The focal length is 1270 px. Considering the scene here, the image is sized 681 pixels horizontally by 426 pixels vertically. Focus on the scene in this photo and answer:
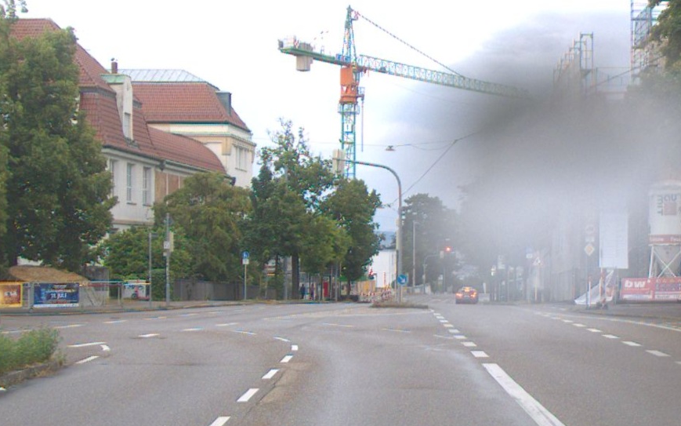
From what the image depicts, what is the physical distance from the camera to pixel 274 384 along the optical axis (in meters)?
16.4

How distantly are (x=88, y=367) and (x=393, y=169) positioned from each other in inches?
1388

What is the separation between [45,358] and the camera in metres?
19.2

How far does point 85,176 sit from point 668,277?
3186cm

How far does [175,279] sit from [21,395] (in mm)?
50507

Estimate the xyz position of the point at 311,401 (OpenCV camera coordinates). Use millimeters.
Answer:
(-328, 2062, 14530)

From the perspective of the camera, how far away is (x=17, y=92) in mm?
60663

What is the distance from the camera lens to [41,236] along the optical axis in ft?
195

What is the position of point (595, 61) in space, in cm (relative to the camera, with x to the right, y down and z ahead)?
(1521, -862, 7510)

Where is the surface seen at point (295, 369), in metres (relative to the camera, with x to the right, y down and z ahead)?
(-0.68, 2.22, 18.98)

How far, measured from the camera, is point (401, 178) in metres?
54.5

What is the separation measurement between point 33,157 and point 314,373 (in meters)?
43.1

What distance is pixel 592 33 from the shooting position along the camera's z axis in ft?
246

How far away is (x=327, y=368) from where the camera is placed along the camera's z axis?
19.1m

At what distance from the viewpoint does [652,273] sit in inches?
2778

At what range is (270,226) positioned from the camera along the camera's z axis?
77818 mm
